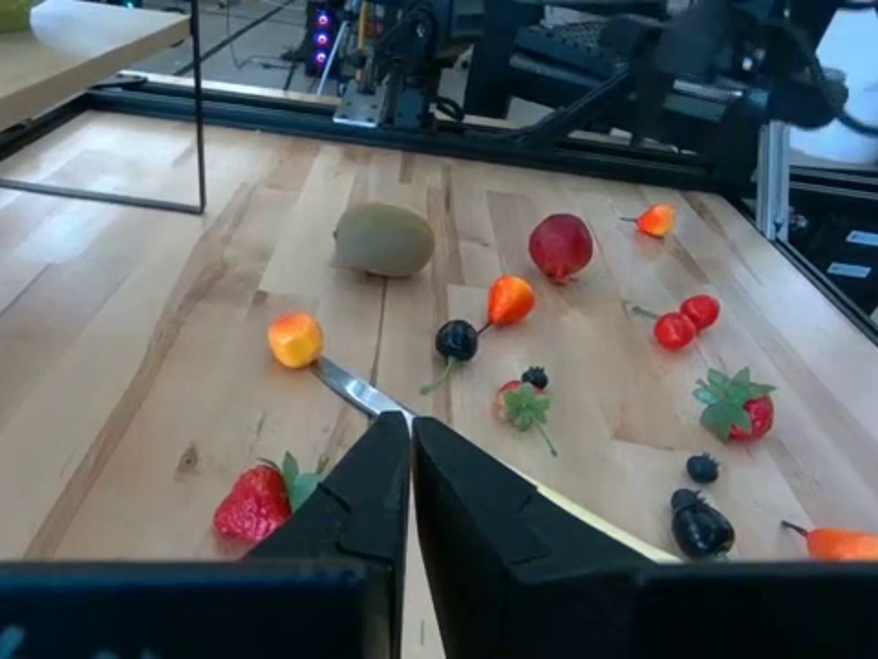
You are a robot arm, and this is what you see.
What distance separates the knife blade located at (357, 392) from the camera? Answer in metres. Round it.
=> 0.33 metres
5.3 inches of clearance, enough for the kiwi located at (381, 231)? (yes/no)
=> yes
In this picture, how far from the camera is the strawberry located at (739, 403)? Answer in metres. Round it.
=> 0.32 metres
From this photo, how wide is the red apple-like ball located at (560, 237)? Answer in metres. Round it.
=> 0.05 metres
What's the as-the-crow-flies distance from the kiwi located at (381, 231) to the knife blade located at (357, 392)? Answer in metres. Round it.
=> 0.14 metres
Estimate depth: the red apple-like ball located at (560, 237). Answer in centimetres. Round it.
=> 44 centimetres
